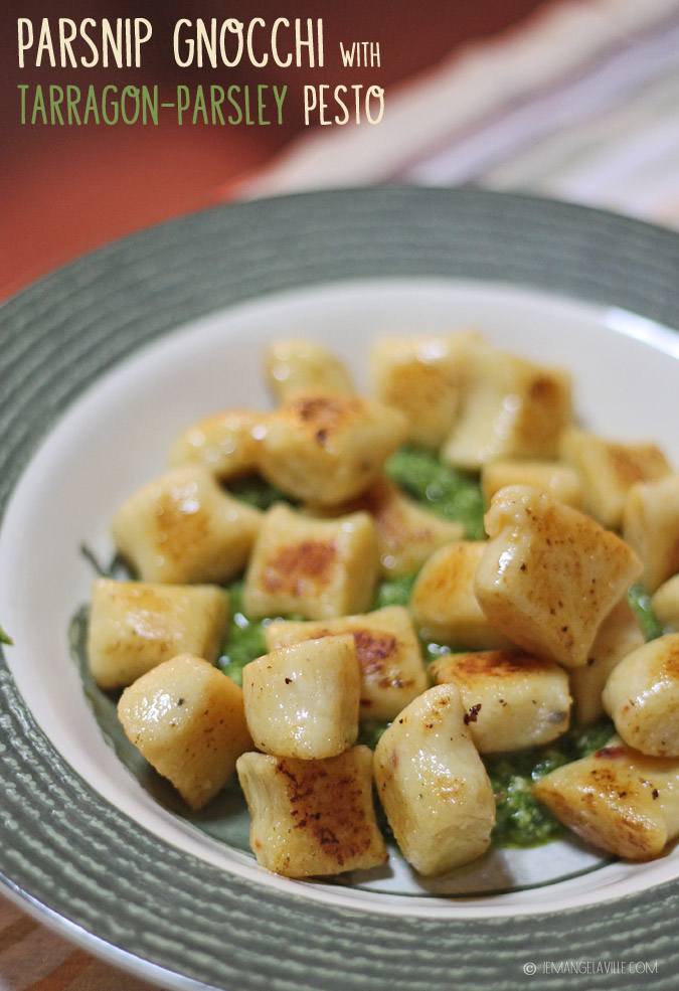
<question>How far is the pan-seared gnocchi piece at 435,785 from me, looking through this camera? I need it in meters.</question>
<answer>0.250</answer>
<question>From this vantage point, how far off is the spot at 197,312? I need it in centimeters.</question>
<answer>35.1</answer>
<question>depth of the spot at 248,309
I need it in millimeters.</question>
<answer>355</answer>
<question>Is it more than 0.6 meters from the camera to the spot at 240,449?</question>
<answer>no</answer>
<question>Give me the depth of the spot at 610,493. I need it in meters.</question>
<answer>0.309</answer>
